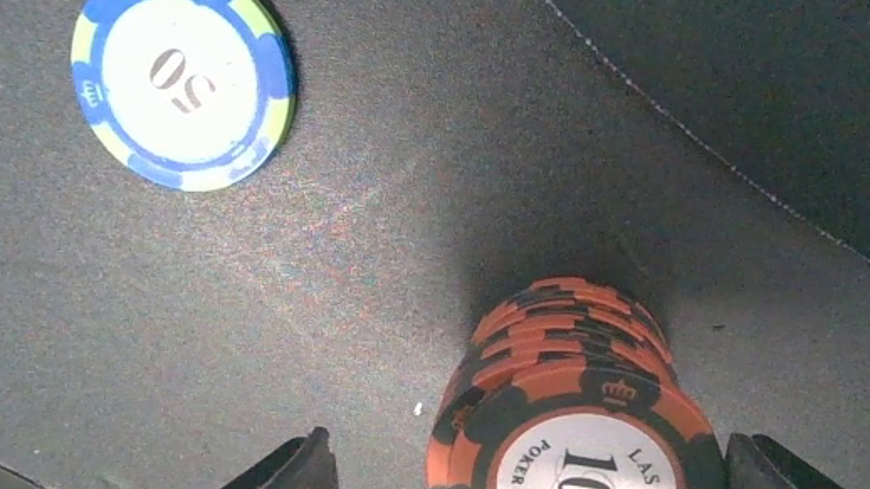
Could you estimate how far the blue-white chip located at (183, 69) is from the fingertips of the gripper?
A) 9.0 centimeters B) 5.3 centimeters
A) 9.0 centimeters
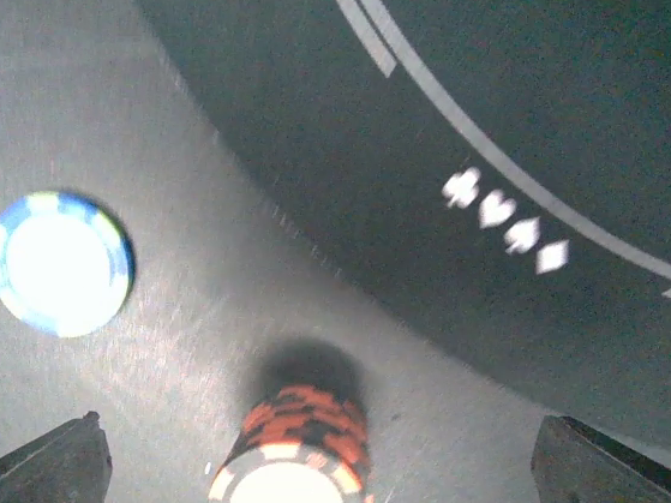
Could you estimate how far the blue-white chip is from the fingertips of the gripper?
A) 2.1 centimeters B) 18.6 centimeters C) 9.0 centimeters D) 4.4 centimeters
C) 9.0 centimeters
